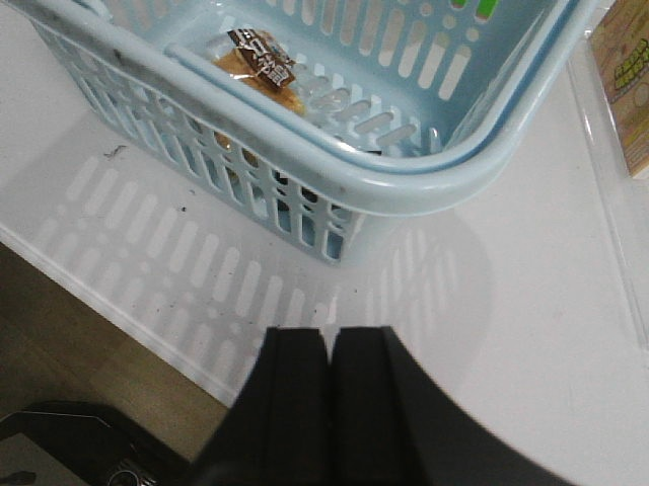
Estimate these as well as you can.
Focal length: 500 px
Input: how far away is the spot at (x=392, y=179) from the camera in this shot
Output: About 18.6 cm.
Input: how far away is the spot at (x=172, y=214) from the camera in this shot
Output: About 37.9 cm.
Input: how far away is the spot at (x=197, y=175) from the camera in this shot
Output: About 37.1 cm.
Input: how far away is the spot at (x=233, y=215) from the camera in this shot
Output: About 38.2 cm.
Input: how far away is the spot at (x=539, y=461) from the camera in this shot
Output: About 32.9 cm.
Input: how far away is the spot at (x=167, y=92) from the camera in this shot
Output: About 20.8 cm.
